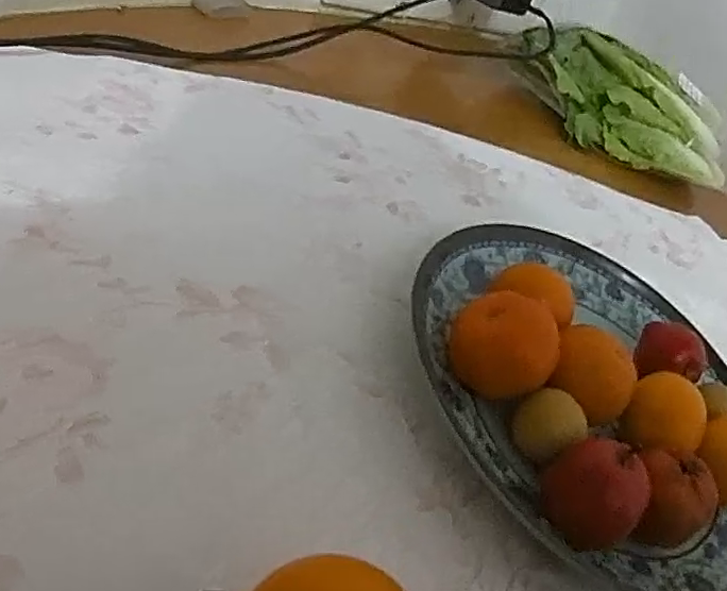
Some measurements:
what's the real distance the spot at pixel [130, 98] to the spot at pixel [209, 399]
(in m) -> Just about 0.189 m.
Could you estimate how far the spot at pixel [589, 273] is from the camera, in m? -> It's about 0.291 m away.
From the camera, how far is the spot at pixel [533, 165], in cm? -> The depth is 39.8 cm.
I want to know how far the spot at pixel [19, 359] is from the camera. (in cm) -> It's roughly 16.4 cm from the lens.
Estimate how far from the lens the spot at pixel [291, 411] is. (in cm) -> It's roughly 18.5 cm from the lens.
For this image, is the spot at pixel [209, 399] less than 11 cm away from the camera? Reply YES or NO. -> NO
